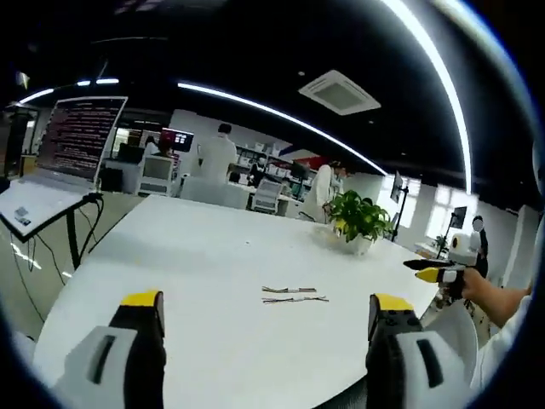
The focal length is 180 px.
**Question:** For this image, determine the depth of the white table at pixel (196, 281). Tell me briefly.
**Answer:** About 36.5 cm.

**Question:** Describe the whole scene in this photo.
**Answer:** A fisheye view looks across a large white table in an office or lab, with two small bundles of thin, wire-like strands and a leafy plant on it. Two gripper fingers with yellow tips frame the bottom, and a hand on the right holds a similar yellow and black device. People, chairs and screens are in the background under a dark ceiling with bright strip lights.

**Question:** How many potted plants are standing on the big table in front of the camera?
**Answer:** There is one potted plant on the table.

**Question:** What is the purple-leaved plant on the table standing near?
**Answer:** The plant's leaves are green, not purple; it stands near the table's far edge.

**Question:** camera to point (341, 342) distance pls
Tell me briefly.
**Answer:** Approximately 26.9 cm.

